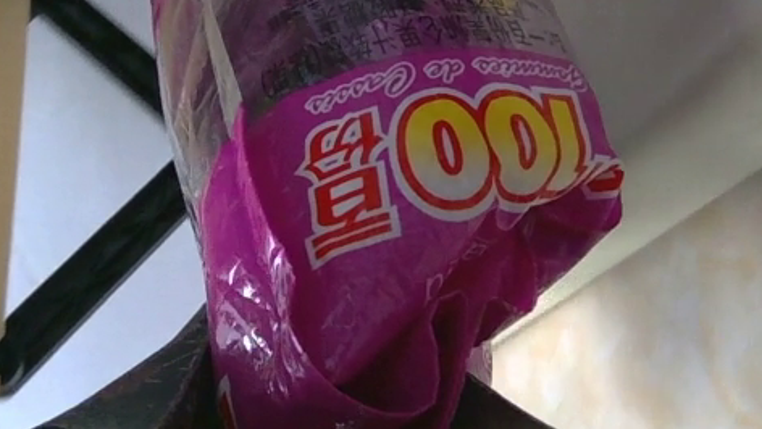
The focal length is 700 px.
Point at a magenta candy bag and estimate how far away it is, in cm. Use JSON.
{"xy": [397, 165], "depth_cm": 7.7}
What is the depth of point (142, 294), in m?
0.499
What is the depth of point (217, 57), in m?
0.093
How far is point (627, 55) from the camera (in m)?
0.165
